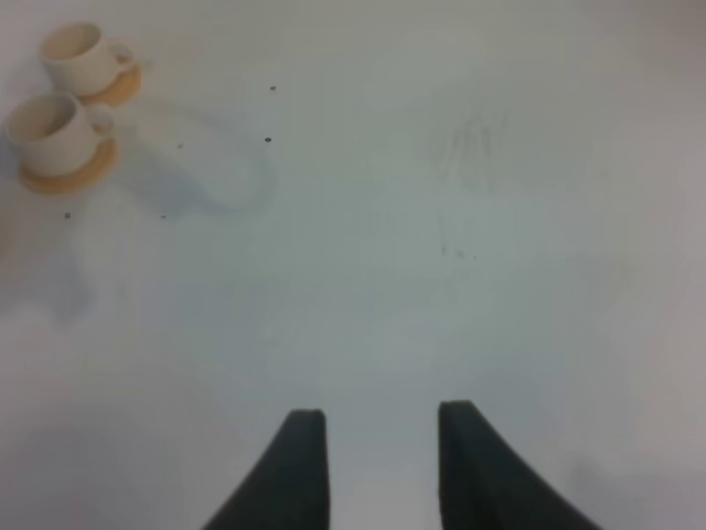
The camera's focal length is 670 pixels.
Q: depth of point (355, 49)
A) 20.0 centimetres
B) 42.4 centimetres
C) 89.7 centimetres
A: B)
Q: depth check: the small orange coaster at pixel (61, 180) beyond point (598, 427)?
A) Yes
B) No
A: A)
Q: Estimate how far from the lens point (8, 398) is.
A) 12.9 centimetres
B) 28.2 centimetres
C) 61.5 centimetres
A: B)
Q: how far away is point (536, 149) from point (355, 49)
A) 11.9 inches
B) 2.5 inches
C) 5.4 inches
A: C)
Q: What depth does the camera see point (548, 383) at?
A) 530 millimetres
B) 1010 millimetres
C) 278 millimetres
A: C)
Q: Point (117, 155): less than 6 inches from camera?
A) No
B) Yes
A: A)
